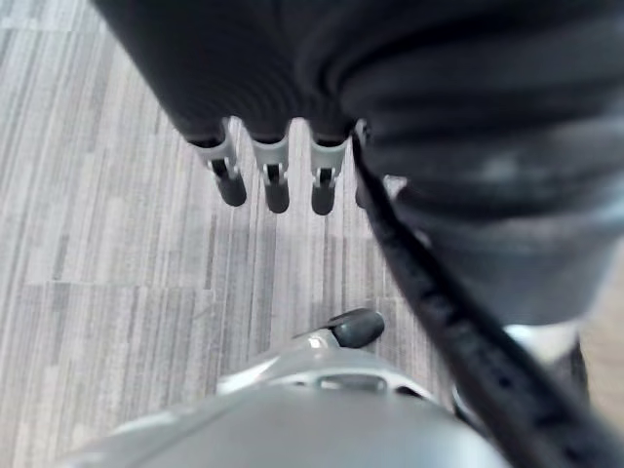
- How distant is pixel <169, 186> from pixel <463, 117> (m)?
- It's about 0.611 m.
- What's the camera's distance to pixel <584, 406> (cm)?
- Close to 7.6 cm.
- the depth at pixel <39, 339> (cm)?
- 49.8 cm from the camera.
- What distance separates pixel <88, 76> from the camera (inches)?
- Roughly 24.1 in from the viewpoint.
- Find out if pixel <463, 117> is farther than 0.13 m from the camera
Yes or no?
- no
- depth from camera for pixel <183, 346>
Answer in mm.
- 514 mm from the camera.
